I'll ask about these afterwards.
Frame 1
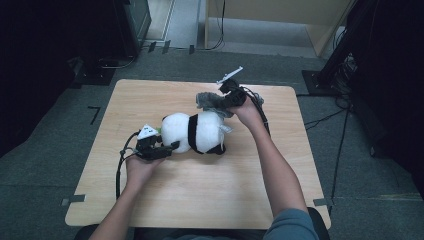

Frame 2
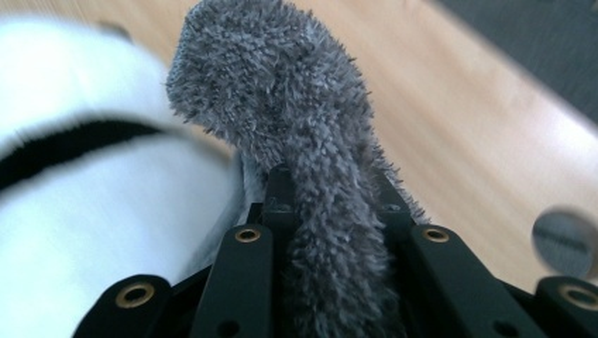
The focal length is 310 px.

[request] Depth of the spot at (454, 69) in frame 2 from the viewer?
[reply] The camera is 25.5 centimeters from the spot at (454, 69) in frame 2.
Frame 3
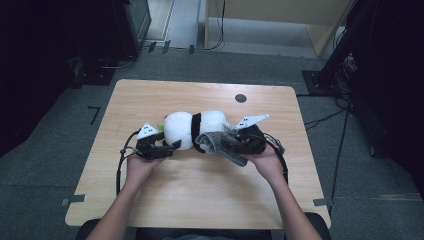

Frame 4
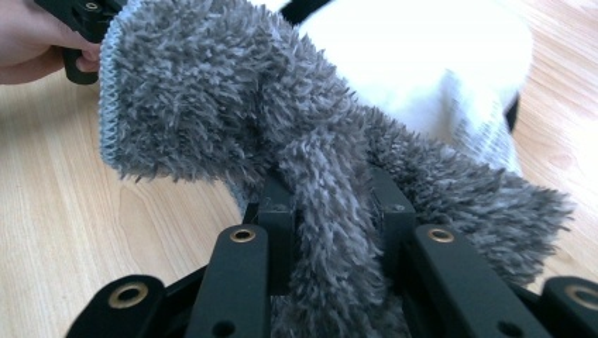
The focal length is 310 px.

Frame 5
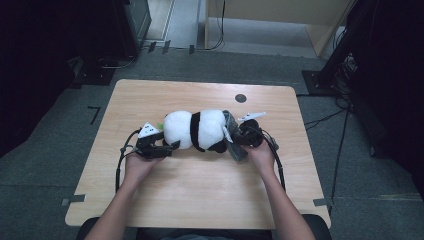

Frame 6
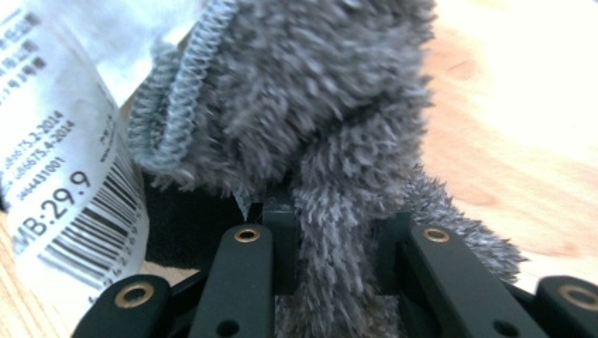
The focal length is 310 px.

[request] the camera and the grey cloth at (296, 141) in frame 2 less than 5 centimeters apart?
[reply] no
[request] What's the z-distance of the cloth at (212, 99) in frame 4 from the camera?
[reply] Approximately 9.1 centimeters.
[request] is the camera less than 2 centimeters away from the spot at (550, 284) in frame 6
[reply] no
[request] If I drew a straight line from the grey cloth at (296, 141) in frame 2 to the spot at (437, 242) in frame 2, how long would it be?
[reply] Best guess: 4.5 centimeters.
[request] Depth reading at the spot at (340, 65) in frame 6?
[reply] The spot at (340, 65) in frame 6 sits about 7.1 centimeters away.
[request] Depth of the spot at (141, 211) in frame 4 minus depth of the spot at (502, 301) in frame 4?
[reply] The spot at (141, 211) in frame 4 is 18.7 centimeters farther back.
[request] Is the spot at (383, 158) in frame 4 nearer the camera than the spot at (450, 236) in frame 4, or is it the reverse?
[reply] The spot at (450, 236) in frame 4 is nearer.
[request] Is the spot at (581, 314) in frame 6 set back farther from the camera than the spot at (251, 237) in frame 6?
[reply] no
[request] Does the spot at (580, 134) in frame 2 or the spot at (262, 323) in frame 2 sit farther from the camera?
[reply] Farther: the spot at (580, 134) in frame 2
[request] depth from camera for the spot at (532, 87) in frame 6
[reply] Depth: 15.3 centimeters.
